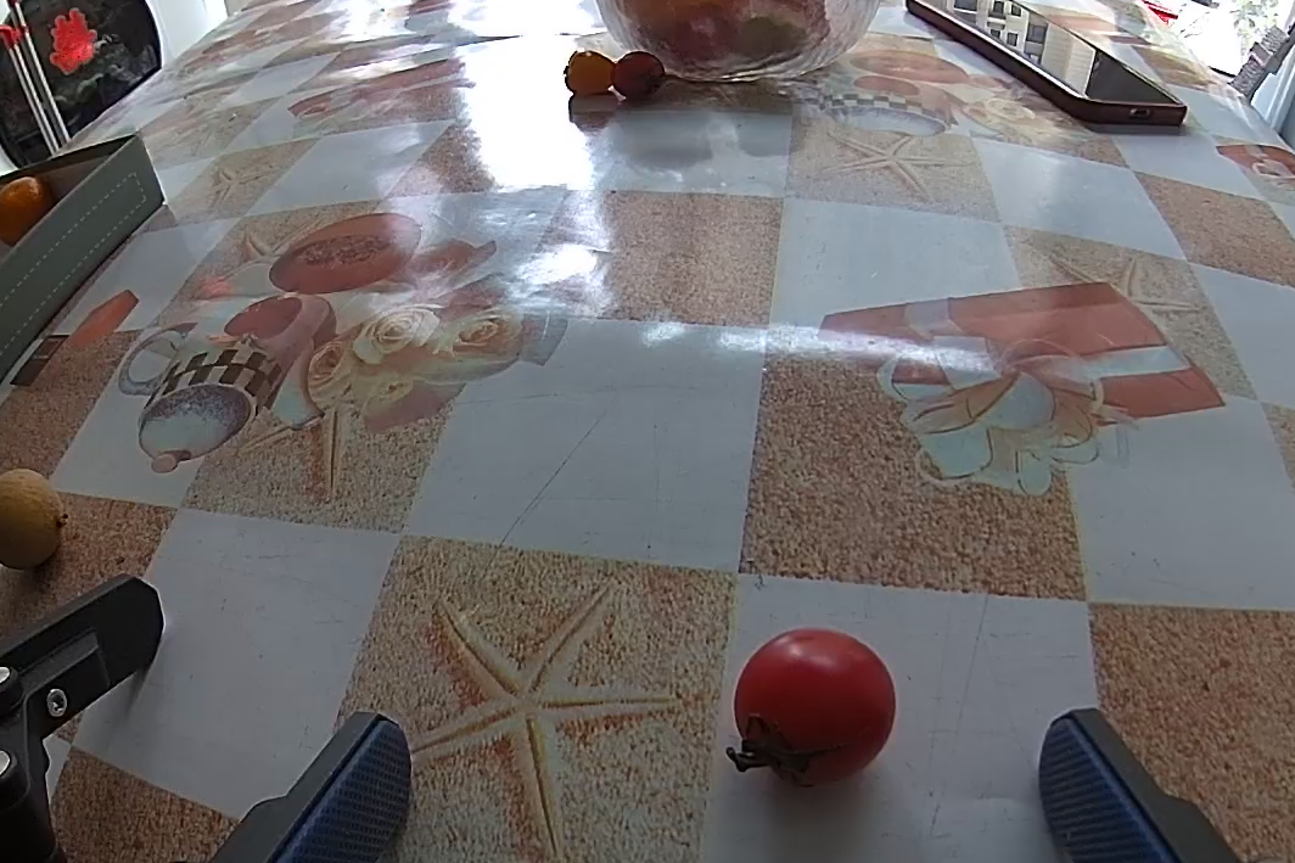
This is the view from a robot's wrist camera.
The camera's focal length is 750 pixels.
Operator: Pulled directly away from the camera, would the small red tomato @ <811, 698> lead the way ahead of the dark phone?
Robot: No
Operator: If the arm picks up the small red tomato @ <811, 698> and sets it down on the dark phone, is its sideways motion in the image leftward?
Robot: No
Operator: If the dark phone were shoved to the right across the picture, would it head toward the middle or the edge?
Robot: The edge
Operator: If the image is revealed gradually from the bottom up, which of the small red tomato @ <811, 698> or the dark phone appears first?
Robot: The small red tomato
